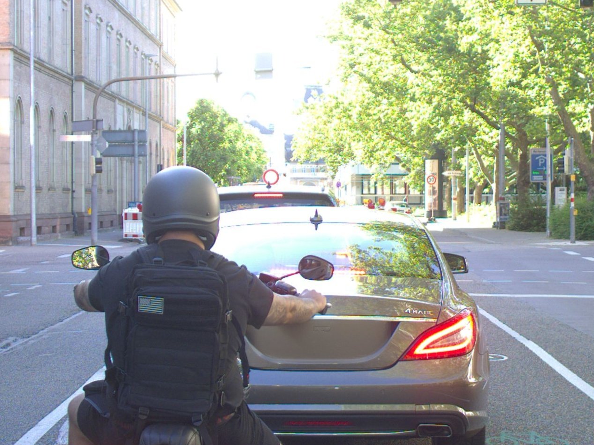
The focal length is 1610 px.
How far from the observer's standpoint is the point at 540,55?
181 ft

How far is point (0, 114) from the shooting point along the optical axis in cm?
4851

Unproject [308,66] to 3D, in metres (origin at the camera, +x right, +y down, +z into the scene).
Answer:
(0.38, -4.99, 51.74)

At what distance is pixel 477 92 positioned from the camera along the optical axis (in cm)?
7149

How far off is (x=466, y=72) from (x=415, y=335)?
2459 inches

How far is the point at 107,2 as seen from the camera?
210ft

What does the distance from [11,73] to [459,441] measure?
1647 inches

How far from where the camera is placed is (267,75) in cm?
5175

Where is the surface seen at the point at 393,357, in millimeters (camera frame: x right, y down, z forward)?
(475, 662, 7908)

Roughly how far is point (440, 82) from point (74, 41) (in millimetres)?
21397

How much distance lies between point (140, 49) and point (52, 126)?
21.5 meters

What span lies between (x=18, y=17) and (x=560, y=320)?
104 feet

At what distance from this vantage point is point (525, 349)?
52.2 ft

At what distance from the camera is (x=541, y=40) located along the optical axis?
180 ft

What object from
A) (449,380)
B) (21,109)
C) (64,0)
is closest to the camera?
(449,380)

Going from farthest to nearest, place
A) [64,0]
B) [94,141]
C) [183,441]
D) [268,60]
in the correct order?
[94,141] → [64,0] → [268,60] → [183,441]

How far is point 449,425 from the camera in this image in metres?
7.89

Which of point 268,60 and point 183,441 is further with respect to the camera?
point 268,60

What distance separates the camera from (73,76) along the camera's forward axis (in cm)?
5746

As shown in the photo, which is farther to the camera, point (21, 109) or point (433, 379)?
point (21, 109)

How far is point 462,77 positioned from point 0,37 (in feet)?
88.2

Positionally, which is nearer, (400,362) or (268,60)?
(400,362)

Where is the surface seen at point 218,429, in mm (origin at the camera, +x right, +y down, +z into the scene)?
(-242, 634, 4975)
